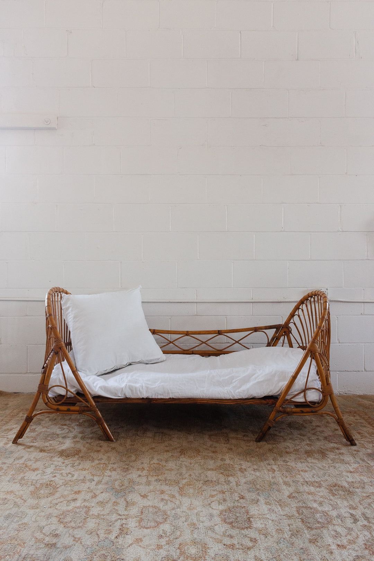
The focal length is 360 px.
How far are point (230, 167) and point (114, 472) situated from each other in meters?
2.07

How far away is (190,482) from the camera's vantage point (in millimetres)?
1546

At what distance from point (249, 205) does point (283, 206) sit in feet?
0.83

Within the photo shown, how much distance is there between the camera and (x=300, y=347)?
2.45 metres

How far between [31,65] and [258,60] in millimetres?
1644

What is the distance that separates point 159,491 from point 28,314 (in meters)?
1.73

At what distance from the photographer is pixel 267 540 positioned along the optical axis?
1.22 metres

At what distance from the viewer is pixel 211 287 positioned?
268 cm

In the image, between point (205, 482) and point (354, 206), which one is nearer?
point (205, 482)

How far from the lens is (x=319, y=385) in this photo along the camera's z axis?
1892 millimetres

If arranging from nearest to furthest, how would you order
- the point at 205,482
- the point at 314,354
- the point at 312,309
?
the point at 205,482 → the point at 314,354 → the point at 312,309

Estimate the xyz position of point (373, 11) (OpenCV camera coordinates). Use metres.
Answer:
(1.33, -1.93, 2.60)

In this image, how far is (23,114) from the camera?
2629mm

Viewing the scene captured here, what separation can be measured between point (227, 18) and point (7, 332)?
9.19 ft

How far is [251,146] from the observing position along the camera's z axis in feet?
8.68

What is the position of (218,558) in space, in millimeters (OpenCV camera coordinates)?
(100, 878, 1146)

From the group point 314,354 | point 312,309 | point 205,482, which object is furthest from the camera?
point 312,309

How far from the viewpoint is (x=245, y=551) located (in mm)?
1171

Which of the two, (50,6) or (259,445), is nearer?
(259,445)

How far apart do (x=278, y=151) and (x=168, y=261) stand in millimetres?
1143

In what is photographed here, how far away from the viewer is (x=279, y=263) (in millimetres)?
2674

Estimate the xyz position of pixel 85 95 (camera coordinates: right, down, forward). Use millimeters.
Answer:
(-737, -1346, 2635)
